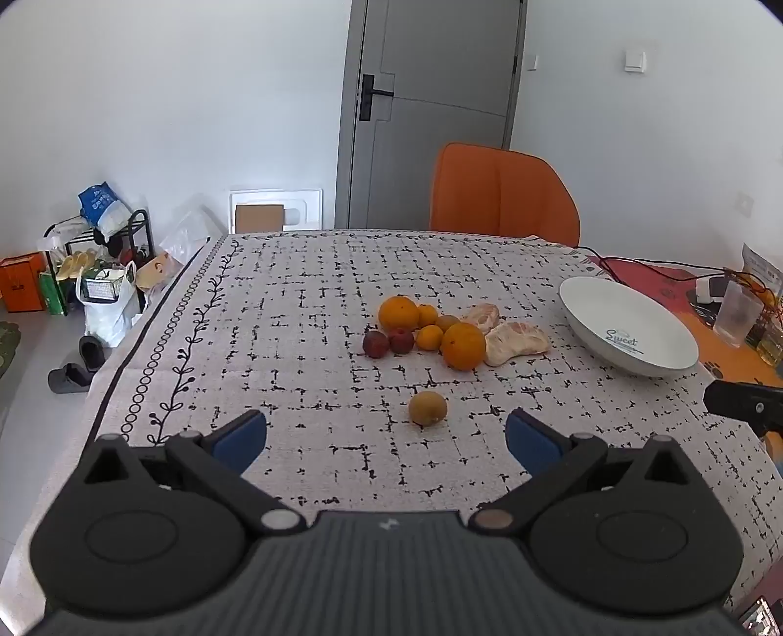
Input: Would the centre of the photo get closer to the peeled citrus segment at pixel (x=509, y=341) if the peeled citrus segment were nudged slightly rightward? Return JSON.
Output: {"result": "no"}
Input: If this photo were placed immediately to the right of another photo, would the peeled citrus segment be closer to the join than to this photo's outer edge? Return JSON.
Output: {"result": "no"}
